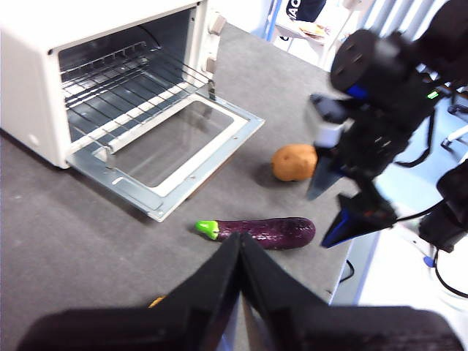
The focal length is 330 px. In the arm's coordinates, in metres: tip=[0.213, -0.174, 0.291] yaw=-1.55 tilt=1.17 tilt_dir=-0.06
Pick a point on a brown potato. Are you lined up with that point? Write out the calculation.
Brown potato: pixel (294, 162)
Where the gripper would land if lowered vertically: below the image
Gap right in the image ≈ 0.133 m
Gap up in the image ≈ 0.336 m
Image right, in the arm's axes = (cos(yaw), sin(yaw)) = (cos(-1.55), sin(-1.55)) = (0.021, -1.000)
Image up, in the arm's axes = (-sin(yaw), cos(yaw)) = (1.000, 0.021)
Move = gap right × image right + gap up × image up = 0.133 × (0.021, -1.000) + 0.336 × (1.000, 0.021) = (0.339, -0.126) m
Target = tip + move = (0.213, -0.174) + (0.339, -0.126) = (0.552, -0.300) m
Distance to move = √(0.339² + (-0.126)²) = 0.362 m
Lined up (within 0.02 m)? 0.362 ≥ 0.02, so no
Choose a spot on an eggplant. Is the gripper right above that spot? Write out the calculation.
Eggplant: pixel (263, 231)
Where the gripper would land if lowered vertically: below the image
Gap right in the image ≈ 0.079 m
Gap up in the image ≈ 0.206 m
Image right, in the arm's axes = (cos(yaw), sin(yaw)) = (cos(-1.55), sin(-1.55)) = (0.021, -1.000)
Image up, in the arm's axes = (-sin(yaw), cos(yaw)) = (1.000, 0.021)
Move = gap right × image right + gap up × image up = 0.079 × (0.021, -1.000) + 0.206 × (1.000, 0.021) = (0.208, -0.075) m
Target = tip + move = (0.213, -0.174) + (0.208, -0.075) = (0.421, -0.249) m
Distance to move = √(0.208² + (-0.075)²) = 0.221 m
Lined up (within 0.02 m)? 0.221 ≥ 0.02, so no
